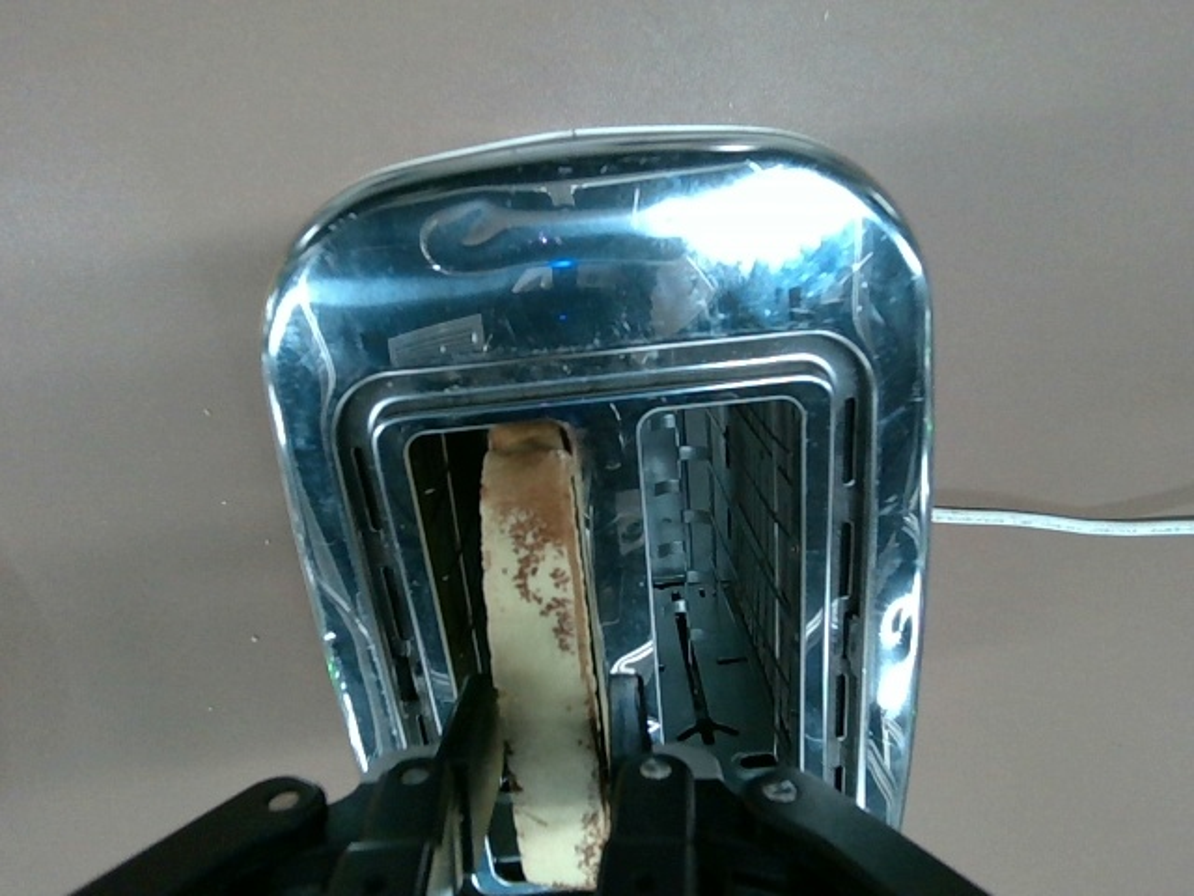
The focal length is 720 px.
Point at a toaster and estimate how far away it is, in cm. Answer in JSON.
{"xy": [698, 297], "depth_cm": 14.5}
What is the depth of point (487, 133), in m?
0.30
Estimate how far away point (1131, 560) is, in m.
0.38
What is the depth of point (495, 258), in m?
0.14
